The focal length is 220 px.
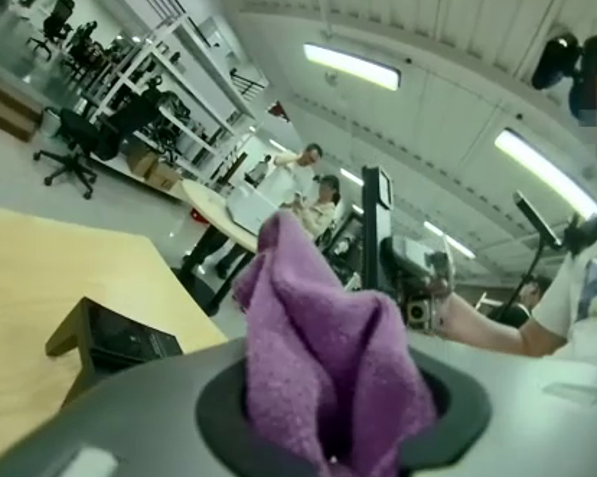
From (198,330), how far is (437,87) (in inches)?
80.80

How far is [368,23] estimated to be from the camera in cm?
112.9

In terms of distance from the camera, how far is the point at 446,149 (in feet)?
5.95

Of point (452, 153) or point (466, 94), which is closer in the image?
point (466, 94)

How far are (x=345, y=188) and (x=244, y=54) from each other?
6.08 metres

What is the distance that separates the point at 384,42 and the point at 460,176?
167.7 cm

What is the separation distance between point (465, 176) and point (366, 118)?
137.2 cm

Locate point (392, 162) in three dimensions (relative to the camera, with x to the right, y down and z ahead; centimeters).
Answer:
(134.4, -110.5, 282.3)

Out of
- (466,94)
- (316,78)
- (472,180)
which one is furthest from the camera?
(316,78)

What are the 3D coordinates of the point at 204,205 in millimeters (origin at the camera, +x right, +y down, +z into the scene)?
(-463, -157, 1036)

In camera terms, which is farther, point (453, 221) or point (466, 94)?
point (453, 221)

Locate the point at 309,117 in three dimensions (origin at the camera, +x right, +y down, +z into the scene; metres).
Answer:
(0.134, -1.937, 3.187)

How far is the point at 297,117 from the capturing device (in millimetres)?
3415

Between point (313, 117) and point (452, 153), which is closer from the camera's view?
point (452, 153)

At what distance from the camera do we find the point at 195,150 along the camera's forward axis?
391.9 cm

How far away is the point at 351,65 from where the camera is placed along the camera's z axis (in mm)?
1379

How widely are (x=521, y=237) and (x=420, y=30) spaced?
2.49m

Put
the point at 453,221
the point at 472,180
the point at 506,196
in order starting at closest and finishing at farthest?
the point at 506,196, the point at 472,180, the point at 453,221

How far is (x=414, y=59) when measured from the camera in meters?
1.18

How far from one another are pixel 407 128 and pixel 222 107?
4.38m

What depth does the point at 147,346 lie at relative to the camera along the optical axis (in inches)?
8.42

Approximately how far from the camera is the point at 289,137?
447.6 centimetres

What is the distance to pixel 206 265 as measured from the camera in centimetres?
194.8
